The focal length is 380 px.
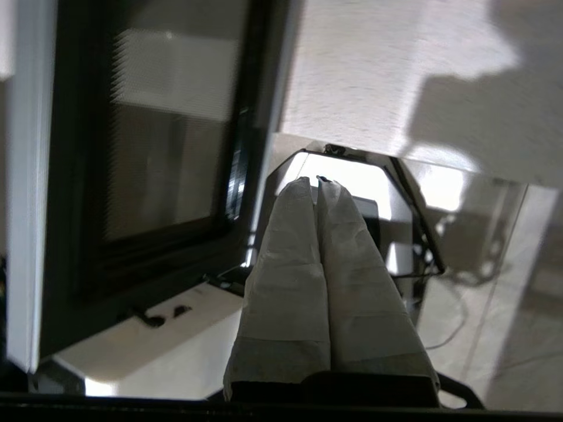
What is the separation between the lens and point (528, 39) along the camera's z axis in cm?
32.1

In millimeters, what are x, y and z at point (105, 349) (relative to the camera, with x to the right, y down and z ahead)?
(-189, 148, 397)

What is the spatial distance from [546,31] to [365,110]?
0.536 ft

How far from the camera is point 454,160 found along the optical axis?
0.362 meters

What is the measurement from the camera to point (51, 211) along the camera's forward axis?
8.82 inches

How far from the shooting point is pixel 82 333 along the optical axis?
0.271m

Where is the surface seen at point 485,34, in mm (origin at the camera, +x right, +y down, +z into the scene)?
(182, -158, 334)

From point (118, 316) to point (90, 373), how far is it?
0.345 feet

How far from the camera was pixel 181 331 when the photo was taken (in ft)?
1.492

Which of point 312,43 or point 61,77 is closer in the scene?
point 61,77

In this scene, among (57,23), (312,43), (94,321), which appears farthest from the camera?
(312,43)

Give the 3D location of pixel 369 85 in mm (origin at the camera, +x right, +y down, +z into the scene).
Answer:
(89, -129, 387)

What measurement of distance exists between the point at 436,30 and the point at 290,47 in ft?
0.495

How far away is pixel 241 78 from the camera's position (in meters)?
0.405

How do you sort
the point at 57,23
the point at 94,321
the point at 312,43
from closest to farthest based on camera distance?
the point at 57,23
the point at 94,321
the point at 312,43

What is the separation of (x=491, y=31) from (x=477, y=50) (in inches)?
0.70

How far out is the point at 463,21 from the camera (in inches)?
13.40

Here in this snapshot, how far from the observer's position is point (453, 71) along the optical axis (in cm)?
35.1

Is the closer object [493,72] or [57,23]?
[57,23]

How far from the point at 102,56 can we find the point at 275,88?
22.7 centimetres

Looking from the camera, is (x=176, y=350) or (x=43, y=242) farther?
(x=176, y=350)

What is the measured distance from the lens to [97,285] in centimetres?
28.3

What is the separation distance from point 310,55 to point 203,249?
240mm
